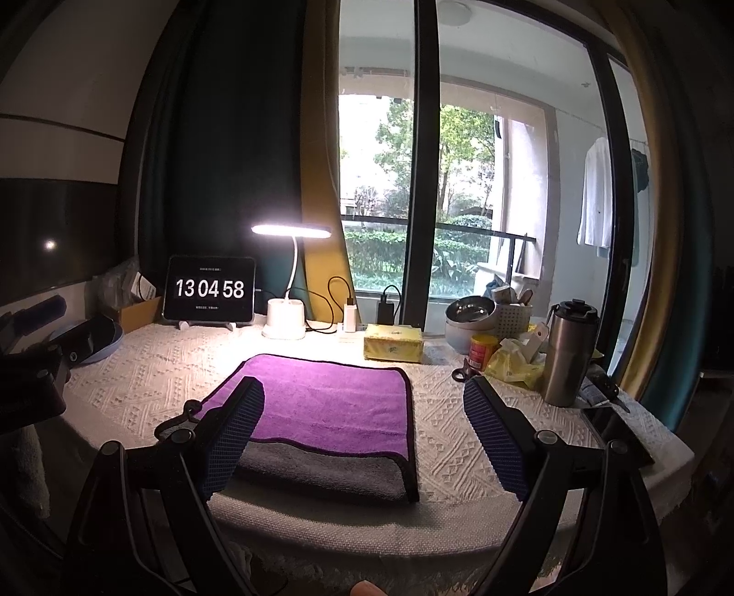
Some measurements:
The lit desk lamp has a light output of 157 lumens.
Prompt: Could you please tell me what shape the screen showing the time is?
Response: Rectangular with rounded corners

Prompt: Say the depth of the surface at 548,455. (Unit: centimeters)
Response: 6.1 centimetres.

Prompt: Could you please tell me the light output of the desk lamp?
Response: 157 lumens

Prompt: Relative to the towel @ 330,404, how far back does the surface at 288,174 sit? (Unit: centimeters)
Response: 23.5 centimetres.

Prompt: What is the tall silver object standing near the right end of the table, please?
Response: It is a metal tumbler with a black lid.

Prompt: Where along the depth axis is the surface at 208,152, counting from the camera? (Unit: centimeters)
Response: 62.3 centimetres.

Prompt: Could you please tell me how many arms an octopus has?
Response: An octopus has eight arms.

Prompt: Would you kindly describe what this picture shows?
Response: A gripper with two jaws faces a table covered with a white patterned cloth, holding a purple and grey towel, a lit lamp, a digital clock display and various household items in front of a window.

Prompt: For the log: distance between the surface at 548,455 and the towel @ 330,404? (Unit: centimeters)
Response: 36.8 centimetres.

